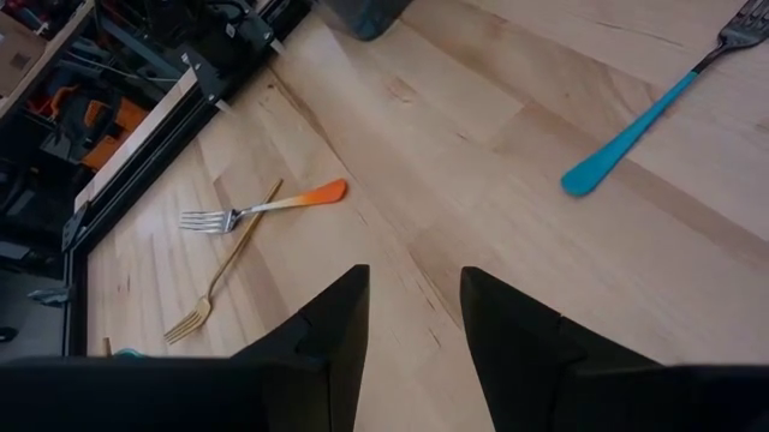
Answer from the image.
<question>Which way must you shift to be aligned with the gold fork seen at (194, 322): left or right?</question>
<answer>I'm going with left.</answer>
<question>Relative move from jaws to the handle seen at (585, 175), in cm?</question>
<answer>Estimate: 11.0 cm right, 0.0 cm up and 13.4 cm forward.</answer>
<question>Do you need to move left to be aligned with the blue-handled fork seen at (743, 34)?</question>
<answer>No.</answer>
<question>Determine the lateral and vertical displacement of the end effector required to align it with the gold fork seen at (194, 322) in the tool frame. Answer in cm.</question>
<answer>The alignment correction needed for the gold fork seen at (194, 322) in the tool frame is 19.7 cm left and 16.5 cm down.</answer>
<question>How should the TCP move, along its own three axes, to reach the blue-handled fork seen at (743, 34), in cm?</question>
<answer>Using the gripper's own axes, the move from the fingertips to the blue-handled fork seen at (743, 34) is 19.3 cm right, 8.0 cm up and 14.8 cm forward.</answer>
